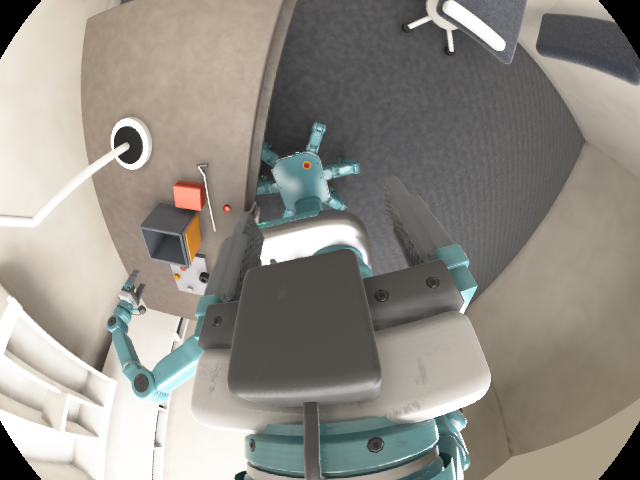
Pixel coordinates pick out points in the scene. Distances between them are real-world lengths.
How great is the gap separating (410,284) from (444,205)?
1974 mm

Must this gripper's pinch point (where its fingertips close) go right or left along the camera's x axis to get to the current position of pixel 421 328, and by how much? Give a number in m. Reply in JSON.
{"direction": "right", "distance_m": 0.030}

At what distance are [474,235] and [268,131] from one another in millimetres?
2190

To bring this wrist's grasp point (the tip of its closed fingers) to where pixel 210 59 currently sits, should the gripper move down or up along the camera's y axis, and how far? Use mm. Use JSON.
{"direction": "up", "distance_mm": 499}

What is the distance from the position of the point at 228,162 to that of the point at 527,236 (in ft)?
11.130

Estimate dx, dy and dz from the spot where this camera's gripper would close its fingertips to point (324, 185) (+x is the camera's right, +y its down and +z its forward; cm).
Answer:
(2.7, -29.5, 110.6)

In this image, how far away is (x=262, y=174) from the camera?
56.28 inches

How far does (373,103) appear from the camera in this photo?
46.21 inches

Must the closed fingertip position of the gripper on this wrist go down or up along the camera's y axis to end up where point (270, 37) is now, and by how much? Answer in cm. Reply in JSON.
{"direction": "up", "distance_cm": 53.4}

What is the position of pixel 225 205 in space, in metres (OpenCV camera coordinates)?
(-0.349, -0.127, 0.760)

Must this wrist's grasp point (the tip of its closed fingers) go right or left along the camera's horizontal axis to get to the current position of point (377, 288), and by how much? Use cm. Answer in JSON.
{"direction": "right", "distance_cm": 2.0}

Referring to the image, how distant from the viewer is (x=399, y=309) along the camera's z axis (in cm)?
6.2

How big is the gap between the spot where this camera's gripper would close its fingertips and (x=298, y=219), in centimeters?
44.6

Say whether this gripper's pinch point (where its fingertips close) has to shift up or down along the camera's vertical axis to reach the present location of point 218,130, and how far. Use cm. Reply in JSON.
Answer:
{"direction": "up", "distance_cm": 32.2}

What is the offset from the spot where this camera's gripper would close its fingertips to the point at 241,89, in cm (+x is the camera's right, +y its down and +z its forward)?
(-22.7, -41.5, 35.5)

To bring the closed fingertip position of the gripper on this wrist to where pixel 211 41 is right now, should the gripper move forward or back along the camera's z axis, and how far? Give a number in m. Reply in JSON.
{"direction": "forward", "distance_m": 0.238}

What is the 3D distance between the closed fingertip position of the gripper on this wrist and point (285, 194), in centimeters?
117.5

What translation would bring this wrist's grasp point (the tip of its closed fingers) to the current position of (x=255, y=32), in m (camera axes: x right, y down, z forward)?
(-0.176, -0.548, 0.243)

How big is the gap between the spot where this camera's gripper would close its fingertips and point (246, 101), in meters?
0.584

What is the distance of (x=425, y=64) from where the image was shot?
0.975 meters
